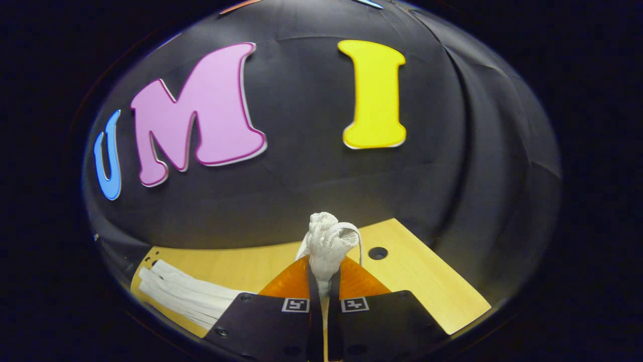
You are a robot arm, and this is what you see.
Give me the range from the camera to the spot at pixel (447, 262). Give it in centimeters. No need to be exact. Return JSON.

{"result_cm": 44}

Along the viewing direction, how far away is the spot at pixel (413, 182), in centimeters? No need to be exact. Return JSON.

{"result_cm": 45}

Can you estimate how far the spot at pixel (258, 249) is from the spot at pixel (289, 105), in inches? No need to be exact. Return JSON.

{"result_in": 19}

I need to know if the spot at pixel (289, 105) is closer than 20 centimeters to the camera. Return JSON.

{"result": false}

